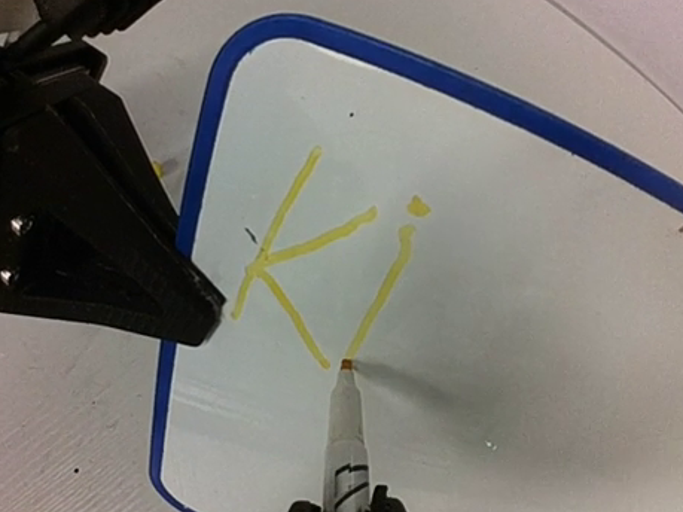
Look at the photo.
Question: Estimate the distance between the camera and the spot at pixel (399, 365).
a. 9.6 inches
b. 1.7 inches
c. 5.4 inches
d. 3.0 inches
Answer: c

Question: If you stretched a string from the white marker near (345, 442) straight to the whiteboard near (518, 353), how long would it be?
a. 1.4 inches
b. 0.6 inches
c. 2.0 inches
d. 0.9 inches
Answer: c

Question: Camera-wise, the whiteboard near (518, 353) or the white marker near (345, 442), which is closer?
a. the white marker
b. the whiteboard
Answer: a

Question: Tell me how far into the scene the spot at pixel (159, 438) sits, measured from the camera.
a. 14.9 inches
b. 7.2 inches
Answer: b

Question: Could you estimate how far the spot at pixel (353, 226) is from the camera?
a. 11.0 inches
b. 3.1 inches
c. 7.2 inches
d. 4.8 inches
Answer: d

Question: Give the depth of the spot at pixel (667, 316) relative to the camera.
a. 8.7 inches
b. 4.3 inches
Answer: b

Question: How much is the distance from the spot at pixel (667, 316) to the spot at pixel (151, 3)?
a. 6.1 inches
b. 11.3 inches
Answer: a

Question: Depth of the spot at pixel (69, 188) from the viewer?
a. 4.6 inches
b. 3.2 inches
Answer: a

